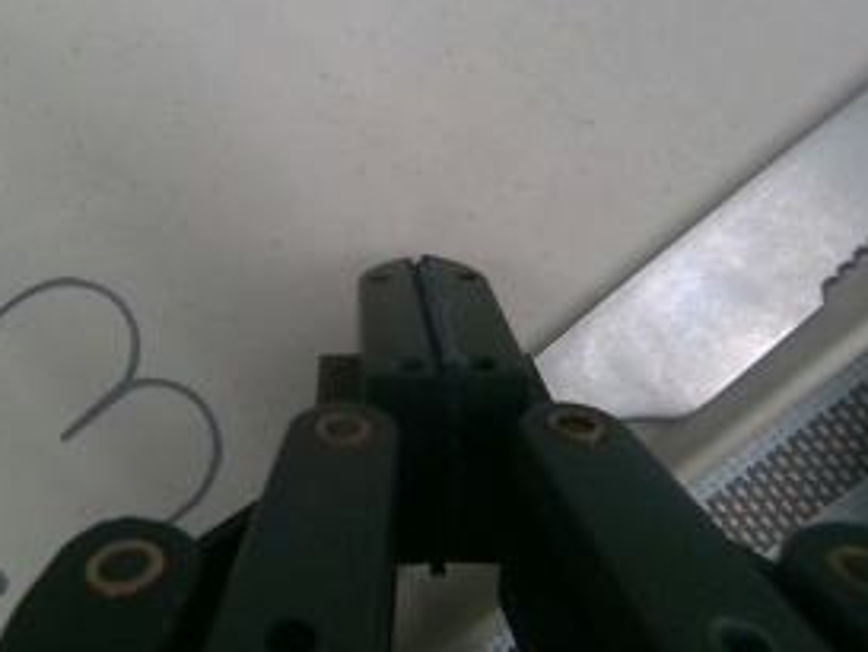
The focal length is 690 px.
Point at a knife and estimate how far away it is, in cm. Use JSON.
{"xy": [726, 294], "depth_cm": 10.8}
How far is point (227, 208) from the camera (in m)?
0.118
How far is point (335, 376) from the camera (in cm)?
8.5
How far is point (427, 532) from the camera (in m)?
0.079
